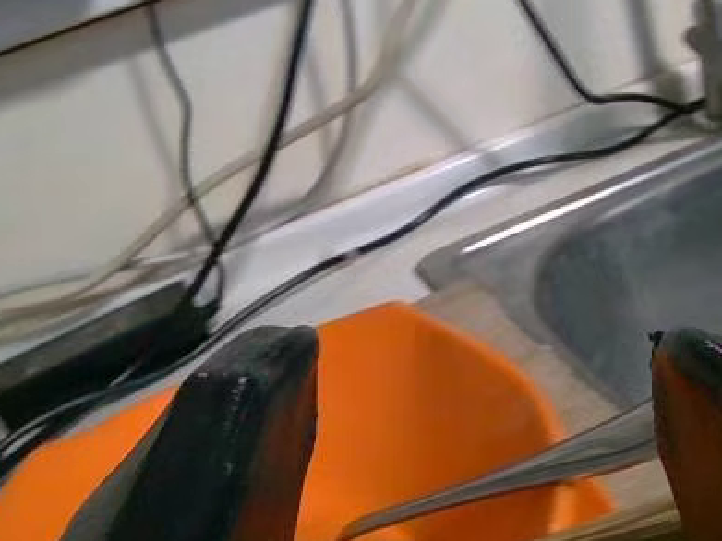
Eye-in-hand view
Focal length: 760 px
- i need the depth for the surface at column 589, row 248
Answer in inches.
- about 18.3 inches
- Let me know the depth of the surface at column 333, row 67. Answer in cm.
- about 50.1 centimetres
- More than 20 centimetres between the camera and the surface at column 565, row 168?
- yes
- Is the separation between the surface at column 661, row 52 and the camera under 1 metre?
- yes
